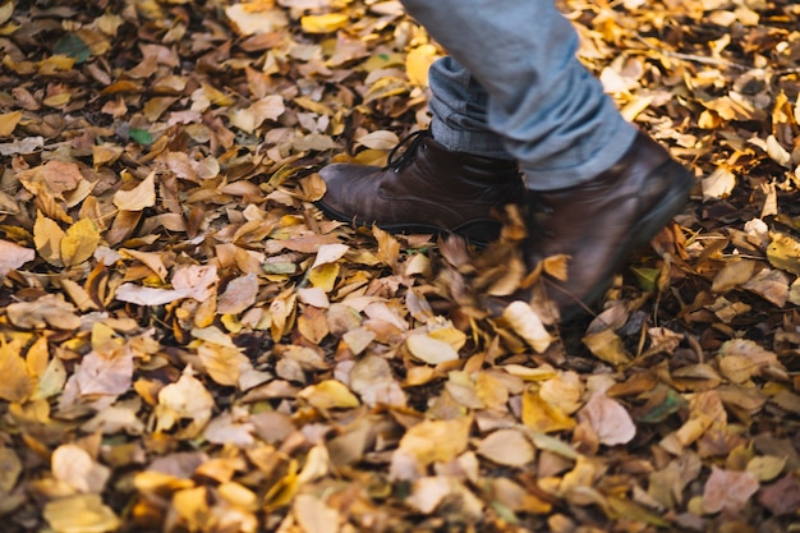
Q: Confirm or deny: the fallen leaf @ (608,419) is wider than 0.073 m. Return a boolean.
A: false
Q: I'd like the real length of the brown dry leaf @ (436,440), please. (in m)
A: 0.08 m
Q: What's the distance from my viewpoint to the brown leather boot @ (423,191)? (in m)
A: 1.73 m
